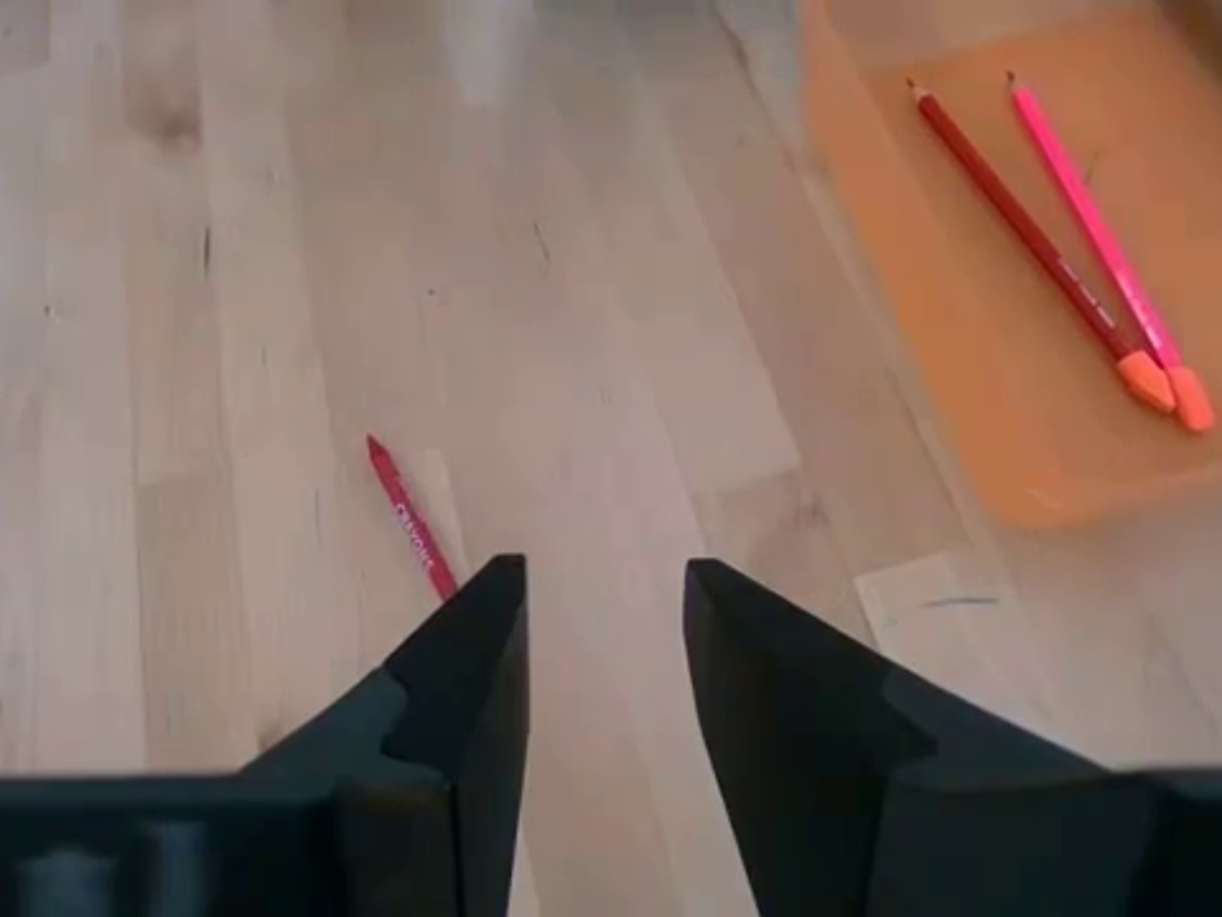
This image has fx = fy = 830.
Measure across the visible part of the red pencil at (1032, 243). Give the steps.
Actual size ≈ 17.7 cm
Opposite edges: (916, 103), (1170, 409)
Size in pixels = √((1170 - 916)² + (409 - 103)²) = 398 px
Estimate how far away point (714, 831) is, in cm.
28.4
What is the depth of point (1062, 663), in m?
0.288
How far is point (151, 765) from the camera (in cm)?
32.2
